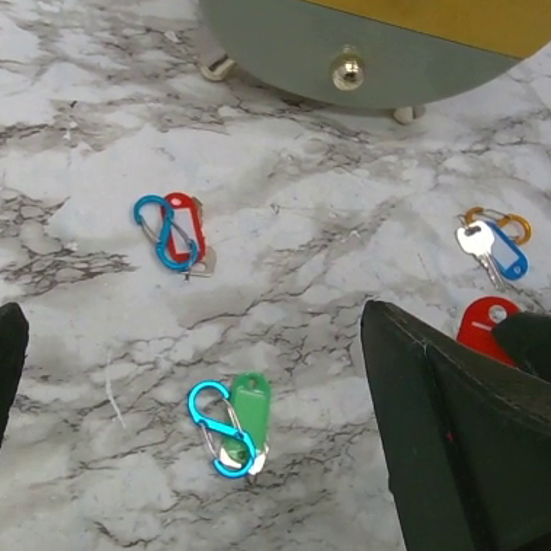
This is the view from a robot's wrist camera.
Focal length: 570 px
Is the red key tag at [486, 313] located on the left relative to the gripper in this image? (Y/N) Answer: N
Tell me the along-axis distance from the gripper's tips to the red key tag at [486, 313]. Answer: 3.0 centimeters
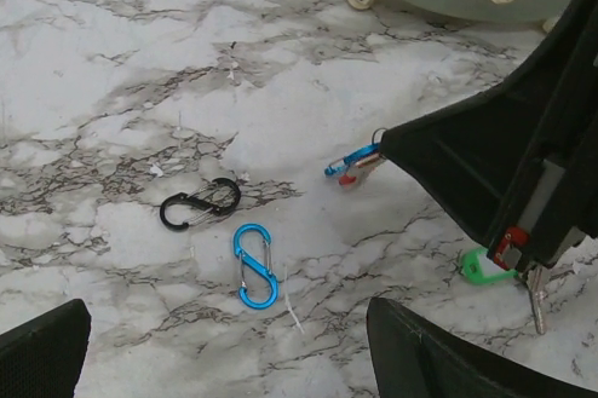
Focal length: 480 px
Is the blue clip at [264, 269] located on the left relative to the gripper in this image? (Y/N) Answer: N
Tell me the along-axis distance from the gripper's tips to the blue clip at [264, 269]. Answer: 9.0 centimeters
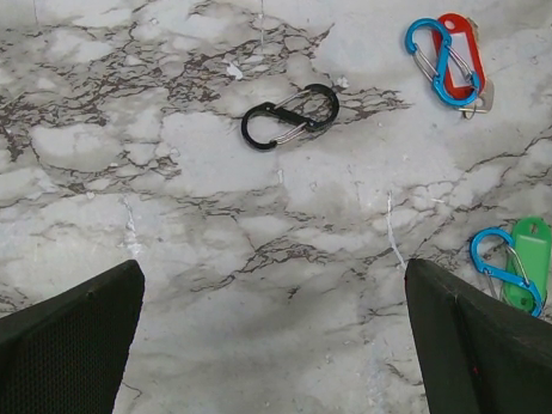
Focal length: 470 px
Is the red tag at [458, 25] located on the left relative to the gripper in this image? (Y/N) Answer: N
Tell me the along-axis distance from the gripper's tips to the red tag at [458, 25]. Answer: 15.7 centimeters
